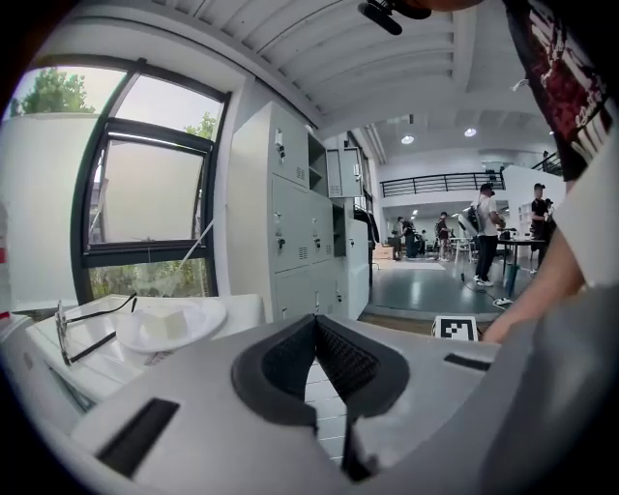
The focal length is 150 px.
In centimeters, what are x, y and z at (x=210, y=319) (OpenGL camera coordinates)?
(-12.9, -9.6, -15.1)

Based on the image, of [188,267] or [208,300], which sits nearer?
[208,300]

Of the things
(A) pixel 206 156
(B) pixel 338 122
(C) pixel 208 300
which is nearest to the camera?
(C) pixel 208 300

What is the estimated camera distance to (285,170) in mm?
675

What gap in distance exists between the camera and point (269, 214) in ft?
1.953

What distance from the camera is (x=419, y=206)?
4979 mm

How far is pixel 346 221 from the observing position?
1.068 m

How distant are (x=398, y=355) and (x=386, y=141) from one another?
7.208 meters

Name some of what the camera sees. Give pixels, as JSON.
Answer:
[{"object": "large window", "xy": [145, 213]}]

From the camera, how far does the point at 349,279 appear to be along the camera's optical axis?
1305 millimetres

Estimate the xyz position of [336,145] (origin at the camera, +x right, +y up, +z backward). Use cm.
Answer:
(42.7, 176.3, -229.6)

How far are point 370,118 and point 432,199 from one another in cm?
520.8

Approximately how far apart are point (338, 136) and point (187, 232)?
9.438ft

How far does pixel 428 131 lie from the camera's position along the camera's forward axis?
12.434ft

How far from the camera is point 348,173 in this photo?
102.3 cm

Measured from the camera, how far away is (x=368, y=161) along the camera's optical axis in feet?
18.259

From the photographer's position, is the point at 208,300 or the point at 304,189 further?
the point at 304,189

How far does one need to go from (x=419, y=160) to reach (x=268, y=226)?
718.4 centimetres
